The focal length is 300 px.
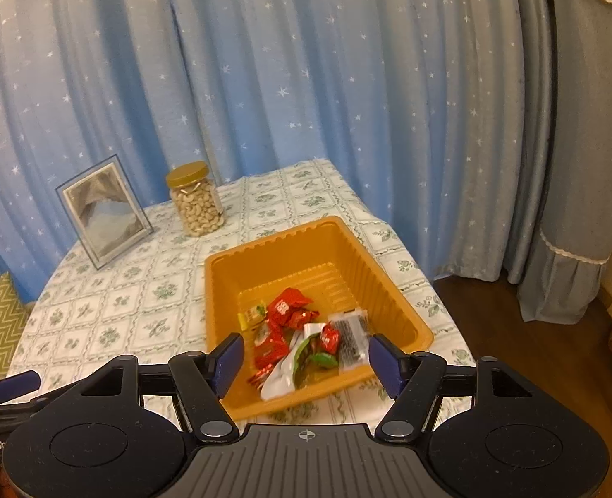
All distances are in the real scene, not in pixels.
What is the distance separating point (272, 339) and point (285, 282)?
0.443 feet

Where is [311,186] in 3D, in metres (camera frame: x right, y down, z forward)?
(0.014, -0.144, 0.714)

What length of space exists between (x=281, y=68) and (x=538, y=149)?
964 millimetres

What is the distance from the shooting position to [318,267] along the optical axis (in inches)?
18.89

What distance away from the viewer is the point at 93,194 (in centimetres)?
58.1

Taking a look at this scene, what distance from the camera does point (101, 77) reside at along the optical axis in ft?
2.14

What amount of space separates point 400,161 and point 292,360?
84.8 centimetres

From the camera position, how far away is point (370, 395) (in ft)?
0.96

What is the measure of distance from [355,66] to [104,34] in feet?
2.50

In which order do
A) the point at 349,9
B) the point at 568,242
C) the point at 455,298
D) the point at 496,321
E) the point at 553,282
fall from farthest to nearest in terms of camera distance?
1. the point at 455,298
2. the point at 496,321
3. the point at 553,282
4. the point at 568,242
5. the point at 349,9

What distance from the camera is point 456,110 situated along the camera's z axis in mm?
923

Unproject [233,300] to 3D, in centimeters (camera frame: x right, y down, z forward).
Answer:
(-10.5, 7.5, 43.9)

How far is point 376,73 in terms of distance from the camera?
0.83m

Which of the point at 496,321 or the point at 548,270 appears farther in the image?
the point at 496,321

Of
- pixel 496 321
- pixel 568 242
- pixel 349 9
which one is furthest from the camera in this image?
pixel 496 321

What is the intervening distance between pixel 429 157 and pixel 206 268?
787mm

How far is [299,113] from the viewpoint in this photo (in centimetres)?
82.3

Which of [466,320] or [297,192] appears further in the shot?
[466,320]

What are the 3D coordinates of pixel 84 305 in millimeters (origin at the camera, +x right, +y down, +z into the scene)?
(-458, 109, 514)

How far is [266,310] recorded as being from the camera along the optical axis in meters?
0.40

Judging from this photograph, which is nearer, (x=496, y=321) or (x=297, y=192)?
(x=297, y=192)

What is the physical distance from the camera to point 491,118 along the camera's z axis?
0.93 m

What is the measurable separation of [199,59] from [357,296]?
731 millimetres
